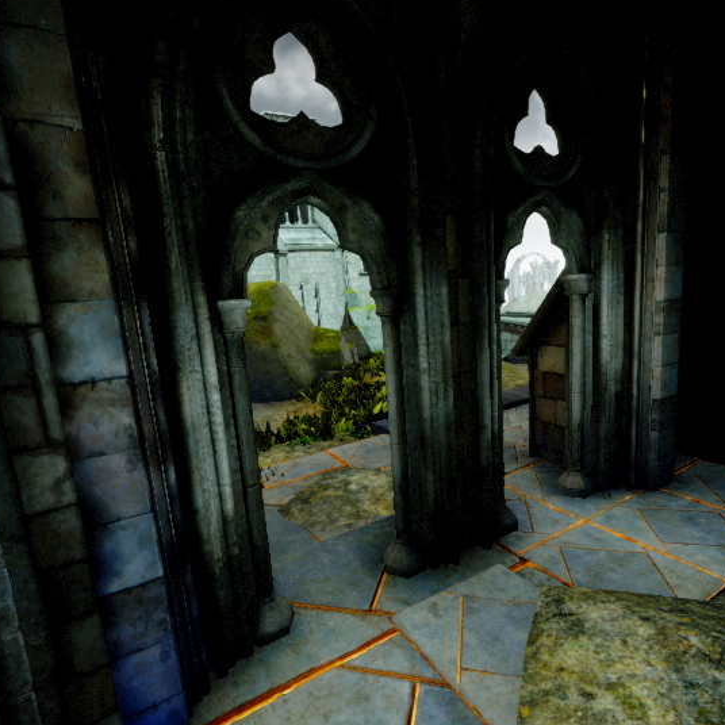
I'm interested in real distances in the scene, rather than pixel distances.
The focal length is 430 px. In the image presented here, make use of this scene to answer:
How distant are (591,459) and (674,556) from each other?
126 centimetres

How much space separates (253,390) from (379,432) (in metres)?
5.69

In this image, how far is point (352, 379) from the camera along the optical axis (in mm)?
11171

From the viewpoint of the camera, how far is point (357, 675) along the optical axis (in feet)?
8.19

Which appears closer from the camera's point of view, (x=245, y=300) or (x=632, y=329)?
(x=245, y=300)

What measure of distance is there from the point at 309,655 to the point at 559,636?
5.02 ft

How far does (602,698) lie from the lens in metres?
2.14

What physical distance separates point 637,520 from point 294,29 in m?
4.69

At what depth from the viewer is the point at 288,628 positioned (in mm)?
2839

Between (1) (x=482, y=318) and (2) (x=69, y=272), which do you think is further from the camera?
(1) (x=482, y=318)

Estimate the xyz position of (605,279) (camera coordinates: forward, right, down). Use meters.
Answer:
(4.17, 2.30, -0.78)

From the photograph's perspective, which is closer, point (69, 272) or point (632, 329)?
point (69, 272)

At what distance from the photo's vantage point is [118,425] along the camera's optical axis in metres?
1.94

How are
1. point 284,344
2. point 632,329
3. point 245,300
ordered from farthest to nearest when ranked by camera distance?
point 284,344 → point 632,329 → point 245,300

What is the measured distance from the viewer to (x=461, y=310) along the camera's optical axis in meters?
3.35

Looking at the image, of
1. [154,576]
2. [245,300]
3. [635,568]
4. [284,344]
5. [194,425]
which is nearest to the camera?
[154,576]

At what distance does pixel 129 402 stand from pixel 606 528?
13.0 ft

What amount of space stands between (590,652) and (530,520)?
168 centimetres

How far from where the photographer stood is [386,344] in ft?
10.4

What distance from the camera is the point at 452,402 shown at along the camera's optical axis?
3246 mm

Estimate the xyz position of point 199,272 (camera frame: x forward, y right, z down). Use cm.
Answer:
(232, -88, -48)

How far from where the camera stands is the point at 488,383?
3488 mm

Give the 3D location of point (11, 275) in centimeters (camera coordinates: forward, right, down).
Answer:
(167, -138, -34)
